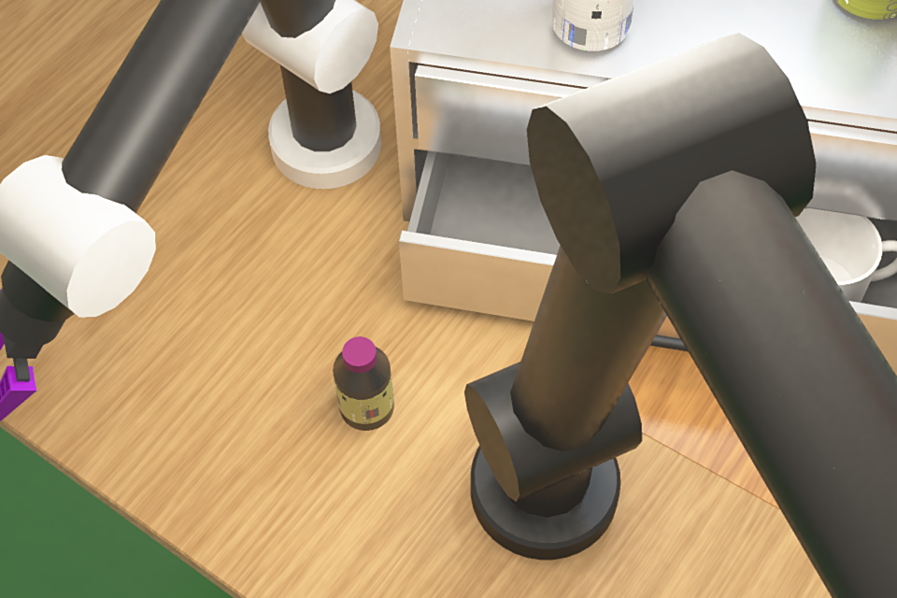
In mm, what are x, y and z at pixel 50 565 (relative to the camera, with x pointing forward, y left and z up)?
(2218, 635, -426)

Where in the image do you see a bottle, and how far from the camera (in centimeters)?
[363, 385], 124.2 centimeters

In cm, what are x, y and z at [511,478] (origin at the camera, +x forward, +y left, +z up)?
(111.0, -5.0, -14.4)

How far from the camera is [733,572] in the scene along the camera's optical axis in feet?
4.041

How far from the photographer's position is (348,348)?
123.3 centimetres

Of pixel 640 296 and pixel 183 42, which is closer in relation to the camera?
pixel 640 296

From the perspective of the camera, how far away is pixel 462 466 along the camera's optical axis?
1.289 m

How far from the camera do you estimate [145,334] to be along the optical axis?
136.8 cm

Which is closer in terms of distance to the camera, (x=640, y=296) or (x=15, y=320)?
(x=640, y=296)

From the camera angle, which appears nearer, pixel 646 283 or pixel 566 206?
pixel 566 206

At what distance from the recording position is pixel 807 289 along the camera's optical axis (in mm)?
654

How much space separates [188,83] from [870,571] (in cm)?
69.1

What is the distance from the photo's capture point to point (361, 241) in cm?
142.1

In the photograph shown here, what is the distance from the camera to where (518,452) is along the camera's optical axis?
42.65 inches

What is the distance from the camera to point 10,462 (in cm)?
231.4

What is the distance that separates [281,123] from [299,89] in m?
0.107

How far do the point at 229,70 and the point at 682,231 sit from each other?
0.965 metres

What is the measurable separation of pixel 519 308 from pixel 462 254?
0.317 ft
